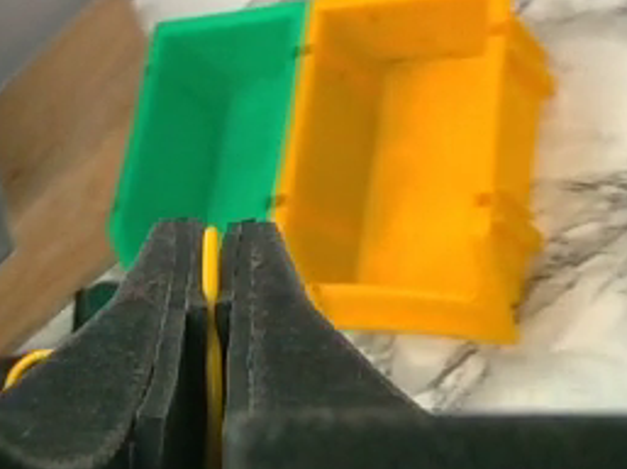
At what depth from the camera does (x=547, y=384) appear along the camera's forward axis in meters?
0.489

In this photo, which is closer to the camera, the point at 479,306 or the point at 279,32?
the point at 479,306

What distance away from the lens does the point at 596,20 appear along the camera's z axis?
1.737ft

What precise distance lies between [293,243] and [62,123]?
307 millimetres

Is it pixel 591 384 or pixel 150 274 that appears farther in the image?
pixel 591 384

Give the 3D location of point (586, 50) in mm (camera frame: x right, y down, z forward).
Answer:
(150, -102, 528)

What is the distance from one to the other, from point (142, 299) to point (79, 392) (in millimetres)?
26

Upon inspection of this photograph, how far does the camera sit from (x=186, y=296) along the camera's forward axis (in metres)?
0.110

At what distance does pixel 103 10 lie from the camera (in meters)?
0.749

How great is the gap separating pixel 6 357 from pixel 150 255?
0.588 m

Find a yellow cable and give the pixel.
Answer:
(213, 274)

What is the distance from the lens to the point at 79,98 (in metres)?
0.733

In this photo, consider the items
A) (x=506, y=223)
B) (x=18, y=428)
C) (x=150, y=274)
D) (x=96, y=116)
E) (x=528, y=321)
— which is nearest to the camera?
(x=18, y=428)

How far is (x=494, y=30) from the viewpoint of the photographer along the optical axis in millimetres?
471

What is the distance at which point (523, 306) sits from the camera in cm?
50.7

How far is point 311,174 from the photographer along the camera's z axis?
0.521 m

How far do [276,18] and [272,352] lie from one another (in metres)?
0.480

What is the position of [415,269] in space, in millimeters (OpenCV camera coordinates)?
(56, 18, 542)
